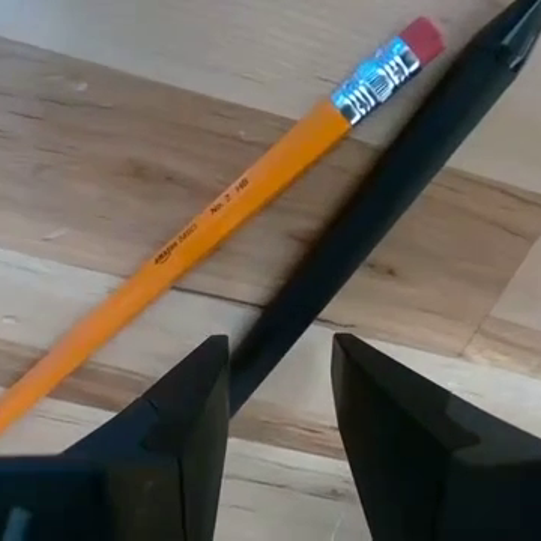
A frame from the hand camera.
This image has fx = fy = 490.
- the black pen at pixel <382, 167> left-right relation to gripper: right
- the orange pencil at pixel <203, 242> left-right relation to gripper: left
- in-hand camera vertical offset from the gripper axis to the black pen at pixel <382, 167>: 42 millimetres up
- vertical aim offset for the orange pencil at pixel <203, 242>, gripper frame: 25 millimetres up
